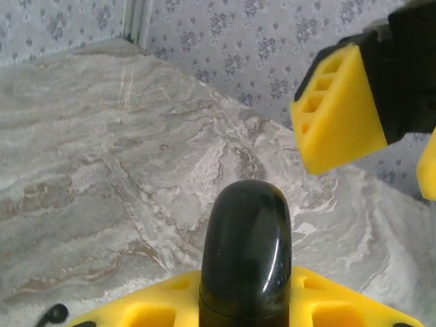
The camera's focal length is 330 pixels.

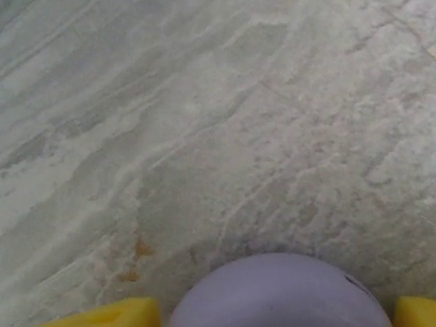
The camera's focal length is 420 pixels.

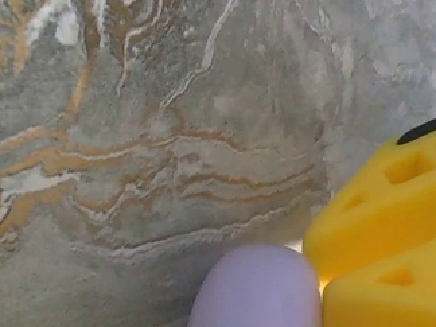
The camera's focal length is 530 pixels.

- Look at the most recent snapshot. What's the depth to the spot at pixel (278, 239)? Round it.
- 5 in.
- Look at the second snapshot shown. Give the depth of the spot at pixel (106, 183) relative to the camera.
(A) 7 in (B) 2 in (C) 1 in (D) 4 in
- (D)
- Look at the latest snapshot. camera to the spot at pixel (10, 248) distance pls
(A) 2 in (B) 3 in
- (B)
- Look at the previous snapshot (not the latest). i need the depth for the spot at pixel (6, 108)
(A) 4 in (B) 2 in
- (A)
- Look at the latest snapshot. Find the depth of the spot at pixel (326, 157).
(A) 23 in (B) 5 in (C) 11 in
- (B)
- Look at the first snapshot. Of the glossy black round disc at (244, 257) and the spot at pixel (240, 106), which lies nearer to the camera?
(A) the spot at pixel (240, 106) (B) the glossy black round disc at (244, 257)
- (B)
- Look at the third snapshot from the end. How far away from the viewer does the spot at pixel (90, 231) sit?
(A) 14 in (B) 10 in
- (A)
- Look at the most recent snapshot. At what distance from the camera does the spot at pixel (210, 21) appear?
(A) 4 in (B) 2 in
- (A)
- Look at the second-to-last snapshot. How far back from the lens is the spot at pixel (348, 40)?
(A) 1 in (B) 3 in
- (B)
